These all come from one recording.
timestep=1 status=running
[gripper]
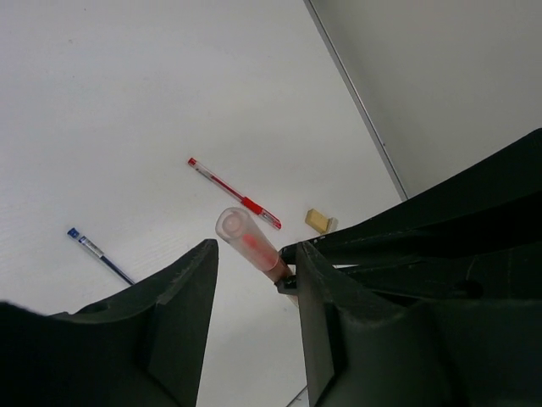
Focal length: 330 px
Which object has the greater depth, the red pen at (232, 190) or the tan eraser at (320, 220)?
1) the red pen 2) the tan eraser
2
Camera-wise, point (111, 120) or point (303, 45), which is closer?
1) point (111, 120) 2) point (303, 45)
1
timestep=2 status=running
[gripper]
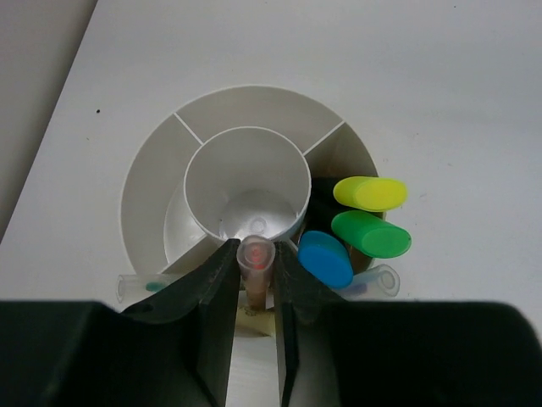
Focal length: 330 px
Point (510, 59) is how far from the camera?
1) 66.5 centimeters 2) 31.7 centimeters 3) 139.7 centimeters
2
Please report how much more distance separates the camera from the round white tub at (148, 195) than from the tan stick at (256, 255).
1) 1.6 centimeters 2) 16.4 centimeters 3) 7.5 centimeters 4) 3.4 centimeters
3
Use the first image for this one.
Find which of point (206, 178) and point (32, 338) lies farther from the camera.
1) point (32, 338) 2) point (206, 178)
2
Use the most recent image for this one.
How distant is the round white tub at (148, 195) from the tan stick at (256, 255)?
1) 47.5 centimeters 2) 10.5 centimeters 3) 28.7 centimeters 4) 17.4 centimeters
2
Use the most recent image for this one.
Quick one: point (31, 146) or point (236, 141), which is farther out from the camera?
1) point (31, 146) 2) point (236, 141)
1
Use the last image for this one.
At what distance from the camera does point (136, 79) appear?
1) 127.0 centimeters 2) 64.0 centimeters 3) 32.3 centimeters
3
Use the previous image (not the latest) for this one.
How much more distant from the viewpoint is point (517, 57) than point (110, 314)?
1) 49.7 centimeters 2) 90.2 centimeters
1
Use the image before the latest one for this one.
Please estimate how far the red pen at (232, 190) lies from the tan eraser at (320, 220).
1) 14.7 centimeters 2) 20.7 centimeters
1
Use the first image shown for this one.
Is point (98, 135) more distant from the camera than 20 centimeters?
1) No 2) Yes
2
